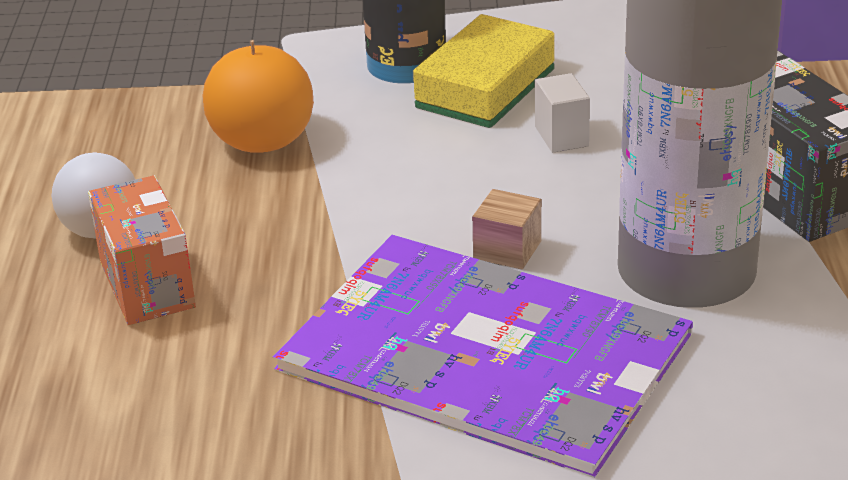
From where the picture was taken, the book located at (488, 352) is about 1001 mm away.
From where the picture was taken, the box located at (142, 249) is about 1027 mm away.
From where the picture was taken, the block located at (562, 112) is about 1182 mm away.
